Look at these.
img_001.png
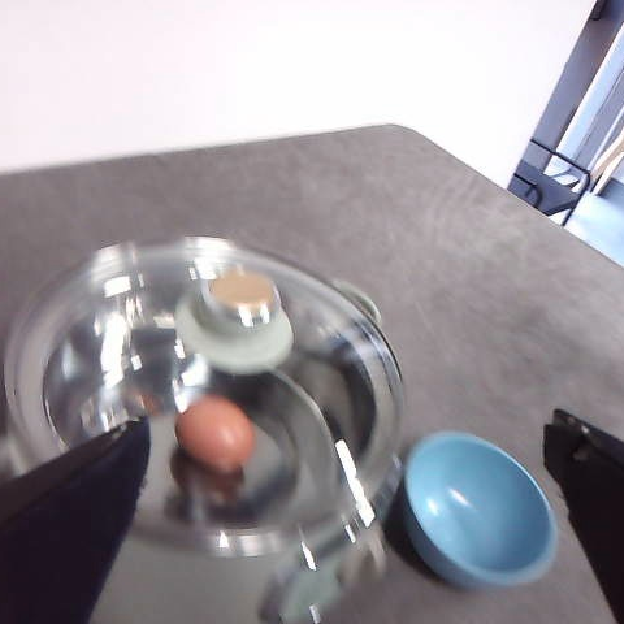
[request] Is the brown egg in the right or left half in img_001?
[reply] left
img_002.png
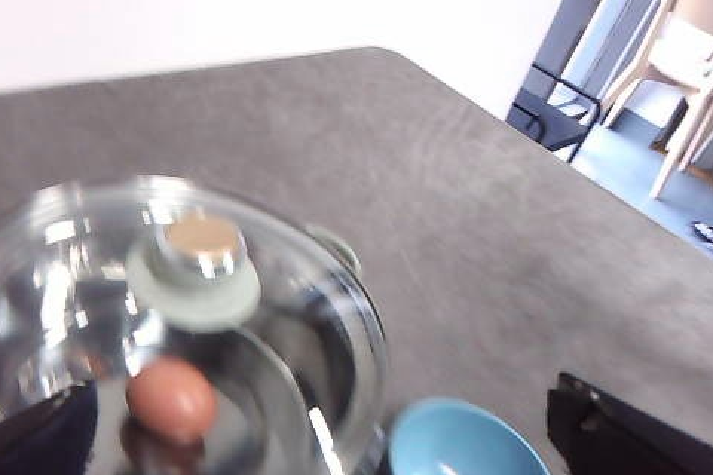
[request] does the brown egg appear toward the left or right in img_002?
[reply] left
